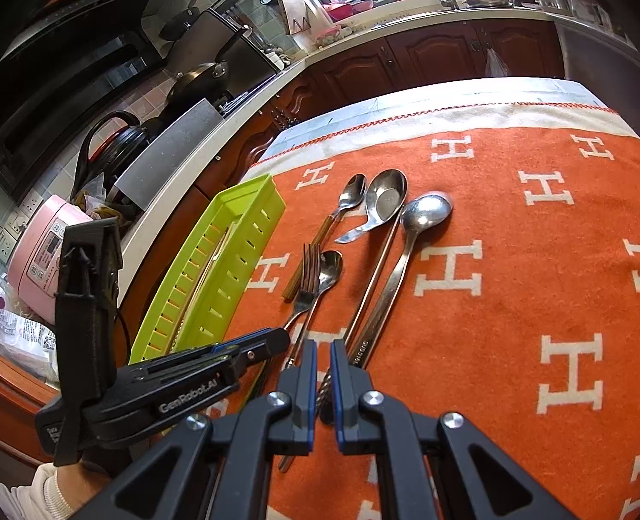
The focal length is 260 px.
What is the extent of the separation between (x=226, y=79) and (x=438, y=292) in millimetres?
960

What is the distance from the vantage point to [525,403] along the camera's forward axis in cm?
8.9

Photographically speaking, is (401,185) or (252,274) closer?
(401,185)

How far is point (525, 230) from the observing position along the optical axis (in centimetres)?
14.4

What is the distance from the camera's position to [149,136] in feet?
1.748

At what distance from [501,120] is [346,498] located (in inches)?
15.09

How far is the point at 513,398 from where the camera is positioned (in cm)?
9.5

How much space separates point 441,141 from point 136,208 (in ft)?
1.882

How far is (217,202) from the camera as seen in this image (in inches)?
14.00

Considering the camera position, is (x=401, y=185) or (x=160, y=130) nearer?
(x=401, y=185)

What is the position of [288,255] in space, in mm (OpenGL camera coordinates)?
(-31, 4, -257)

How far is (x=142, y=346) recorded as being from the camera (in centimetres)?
24.7

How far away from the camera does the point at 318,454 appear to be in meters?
0.128

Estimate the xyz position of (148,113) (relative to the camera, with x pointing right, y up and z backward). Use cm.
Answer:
(-74.7, 66.4, -82.6)

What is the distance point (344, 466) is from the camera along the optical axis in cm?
11.7

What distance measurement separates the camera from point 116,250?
0.373ft

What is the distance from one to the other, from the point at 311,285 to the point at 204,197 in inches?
16.20

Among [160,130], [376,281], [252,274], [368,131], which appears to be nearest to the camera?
[376,281]

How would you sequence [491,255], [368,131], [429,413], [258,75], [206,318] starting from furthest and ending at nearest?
[258,75] > [368,131] > [206,318] > [491,255] > [429,413]

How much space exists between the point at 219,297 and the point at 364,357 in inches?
5.85

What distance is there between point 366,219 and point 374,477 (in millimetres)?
202

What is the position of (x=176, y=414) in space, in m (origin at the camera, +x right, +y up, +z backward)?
(-0.064, -0.066, -0.087)

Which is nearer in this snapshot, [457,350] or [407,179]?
[457,350]
